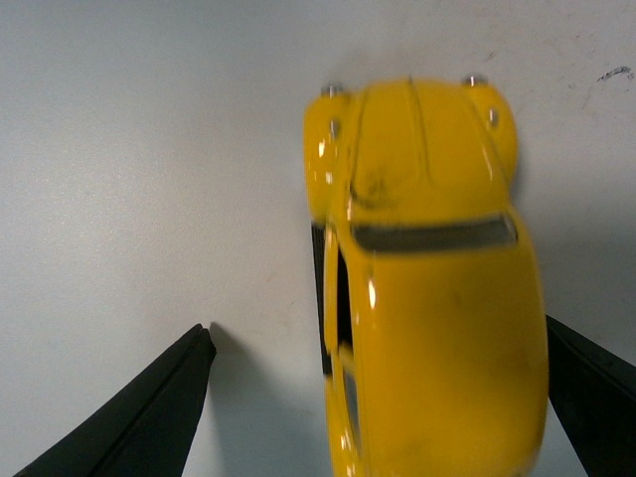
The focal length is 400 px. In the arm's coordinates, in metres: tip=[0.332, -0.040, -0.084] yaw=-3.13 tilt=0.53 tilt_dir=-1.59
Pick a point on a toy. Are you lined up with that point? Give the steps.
Toy: at (426, 288)
Going straight down, the gripper lands at: (349, 332)
Gap right in the picture ≈ 0.009 m
Gap up in the picture ≈ 0.015 m
Picture right, in the arm's axes = (cos(yaw), sin(yaw)) = (cos(-3.13), sin(-3.13)) = (-1.000, -0.012)
Picture up, in the arm's axes = (-sin(yaw), cos(yaw)) = (0.012, -1.000)
Move = gap right · picture right + gap up · picture up = 0.009 · (-1.000, -0.012) + 0.015 · (0.012, -1.000) = (-0.009, -0.015) m
Goal = tip + move = (0.332, -0.040) + (-0.009, -0.015) = (0.323, -0.055) m
Length of the move = √((-0.009)² + (-0.015)²) = 0.017 m
Lined up (within 0.02 m)? 0.017 < 0.02, so yes
